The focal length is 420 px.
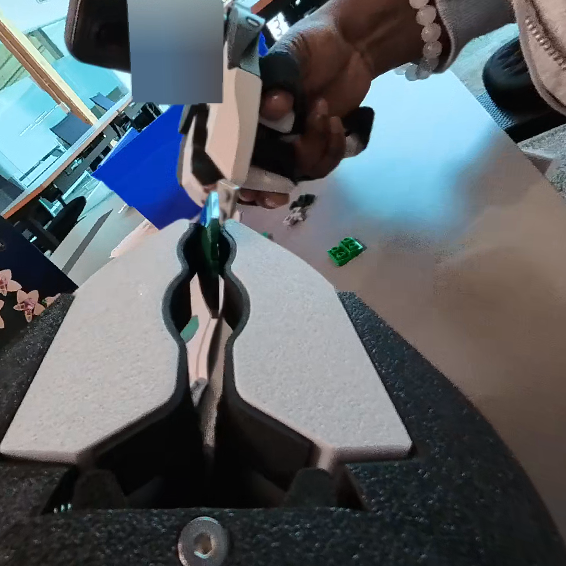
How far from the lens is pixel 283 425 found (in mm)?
70

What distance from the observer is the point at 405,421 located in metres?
0.07

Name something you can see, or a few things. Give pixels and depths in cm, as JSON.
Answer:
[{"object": "grey table", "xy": [463, 240], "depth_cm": 21.8}]

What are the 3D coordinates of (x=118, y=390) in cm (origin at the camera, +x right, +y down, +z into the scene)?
(-2.9, 1.9, 7.1)

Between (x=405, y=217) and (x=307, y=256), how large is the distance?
6.3cm

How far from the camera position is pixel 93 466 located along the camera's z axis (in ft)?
0.20

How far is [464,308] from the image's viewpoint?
19.1 centimetres

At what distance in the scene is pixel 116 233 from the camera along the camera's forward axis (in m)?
0.62

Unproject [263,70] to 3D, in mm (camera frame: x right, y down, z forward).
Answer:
(-11, -102, 195)

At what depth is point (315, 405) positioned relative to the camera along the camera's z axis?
0.243 feet

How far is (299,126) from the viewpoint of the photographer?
0.23 metres

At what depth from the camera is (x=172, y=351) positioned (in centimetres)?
7.9
